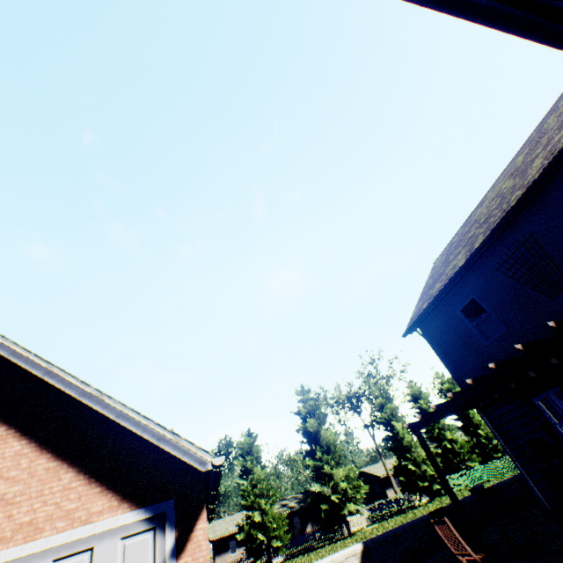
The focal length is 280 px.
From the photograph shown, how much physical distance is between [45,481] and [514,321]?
12.9 m

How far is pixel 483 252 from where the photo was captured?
9.74 m

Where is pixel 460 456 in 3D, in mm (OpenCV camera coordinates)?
(20112, 19716, 31625)

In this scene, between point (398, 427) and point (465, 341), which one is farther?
point (398, 427)

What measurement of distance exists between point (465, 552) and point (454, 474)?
108ft

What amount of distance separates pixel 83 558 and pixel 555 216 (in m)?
13.4

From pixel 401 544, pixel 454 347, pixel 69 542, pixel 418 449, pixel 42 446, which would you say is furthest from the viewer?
pixel 418 449

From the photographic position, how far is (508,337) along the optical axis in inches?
364

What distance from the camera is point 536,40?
5.03 meters

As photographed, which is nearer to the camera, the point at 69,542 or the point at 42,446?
the point at 69,542

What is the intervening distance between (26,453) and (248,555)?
25.0 metres

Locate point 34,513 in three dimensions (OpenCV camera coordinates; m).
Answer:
(-4.61, 4.33, 5.26)

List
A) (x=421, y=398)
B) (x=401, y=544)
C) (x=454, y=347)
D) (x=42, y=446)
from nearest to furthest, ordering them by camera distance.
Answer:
(x=42, y=446), (x=401, y=544), (x=454, y=347), (x=421, y=398)

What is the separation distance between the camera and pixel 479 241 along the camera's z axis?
978cm

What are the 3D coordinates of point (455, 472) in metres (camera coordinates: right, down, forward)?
(19.69, 21.69, 31.91)

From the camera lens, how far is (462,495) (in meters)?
21.8

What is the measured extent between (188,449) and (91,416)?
254 cm

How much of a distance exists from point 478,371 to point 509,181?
739 cm

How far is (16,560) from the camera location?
4.86m

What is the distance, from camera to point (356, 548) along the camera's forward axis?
8789mm

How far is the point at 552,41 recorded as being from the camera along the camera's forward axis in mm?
5113

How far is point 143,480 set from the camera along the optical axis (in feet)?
19.3
